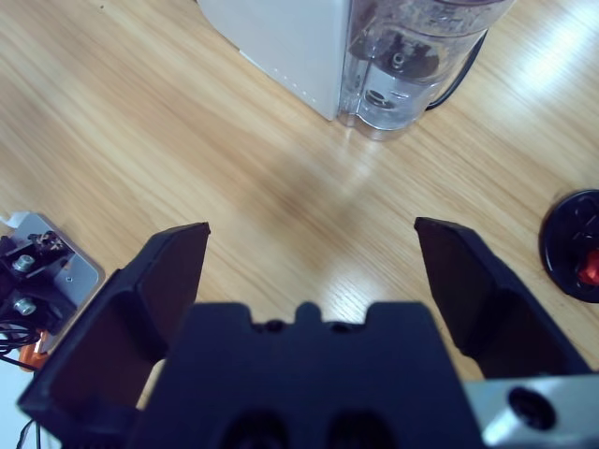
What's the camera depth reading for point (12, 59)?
I'd estimate 30.8 cm.
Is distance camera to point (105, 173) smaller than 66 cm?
Yes
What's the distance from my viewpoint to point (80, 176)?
Approximately 29.7 cm.
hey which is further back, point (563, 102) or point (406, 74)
Point (563, 102) is more distant.
